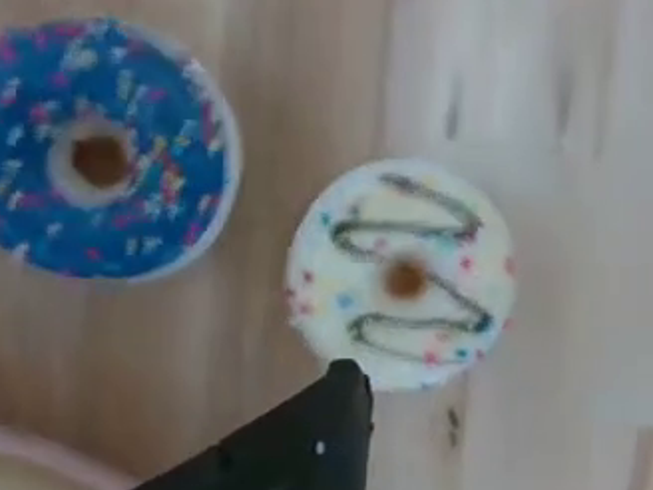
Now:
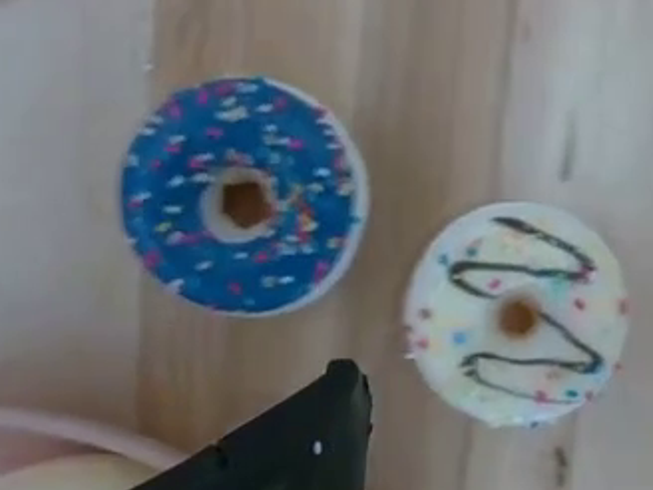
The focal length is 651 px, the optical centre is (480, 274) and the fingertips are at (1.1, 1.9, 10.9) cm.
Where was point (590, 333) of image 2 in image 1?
[478, 292]
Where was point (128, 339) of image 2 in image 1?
out of view
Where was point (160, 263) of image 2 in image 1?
out of view
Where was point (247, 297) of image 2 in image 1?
[108, 262]
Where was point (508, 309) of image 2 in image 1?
[395, 270]
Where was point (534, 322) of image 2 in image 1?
[421, 283]
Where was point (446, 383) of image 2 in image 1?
[334, 348]
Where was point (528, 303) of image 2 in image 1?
[415, 263]
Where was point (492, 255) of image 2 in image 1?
[377, 214]
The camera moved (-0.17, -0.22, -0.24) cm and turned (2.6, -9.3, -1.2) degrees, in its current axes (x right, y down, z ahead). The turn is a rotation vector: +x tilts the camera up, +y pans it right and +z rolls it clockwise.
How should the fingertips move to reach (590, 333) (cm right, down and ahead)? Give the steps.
In image 1: (478, 292)
Lens distortion: small
With the camera's turn undone = (478, 292) rotated by (-2.6, 9.3, 1.2) degrees = (584, 323)
Shift in y = 323 − 333 = -10 px
Pixels from centre = 323 − 274 = 49 px
Depth = (focal length × move down − pixels from centre × move ahead) / shift = (651 × (-0.22) − 49 × (-0.24)) / (-10) = (-143.22 − (-11.76)) / (-10) = -131.46 / (-10) = 13.1 cm
Right of the camera = (x − centre x) × depth / focal length = (590 − 480) × 13.1 / 651 = 2.2 cm
Down from the camera = (y − centre y) × depth / focal length = (333 − 274) × 13.1 / 651 = 1.2 cm
Offset = (right, down, depth) − fingertips = (2.2, 1.2, 13.1) − (1.1, 1.9, 10.9) = (1.1, -0.7, 2.2) cm
Would closing now pinch that exact spot? no
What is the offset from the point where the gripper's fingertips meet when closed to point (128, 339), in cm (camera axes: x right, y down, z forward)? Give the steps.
In image 1: out of view, so can't triangulate
Depth ≈ 14.6 cm
Right of the camera = (x − centre x) × depth / focal length = (128 − 480) × 14.6 / 651 = -7.9 cm
Down from the camera = (y − centre y) × depth / focal length = (339 − 274) × 14.6 / 651 = 1.5 cm
Offset = (right, down, depth) − fingertips = (-7.9, 1.5, 14.6) − (1.1, 1.9, 10.9) = (-9.0, -0.4, 3.7) cm
Would closing now pinch that exact spot? no
